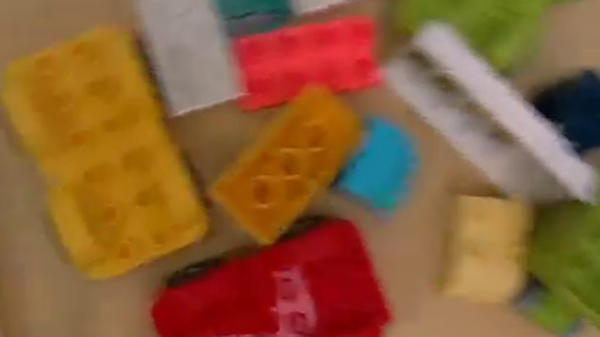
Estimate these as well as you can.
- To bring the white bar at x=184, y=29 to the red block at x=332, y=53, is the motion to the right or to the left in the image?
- right
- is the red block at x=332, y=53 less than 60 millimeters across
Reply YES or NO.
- YES
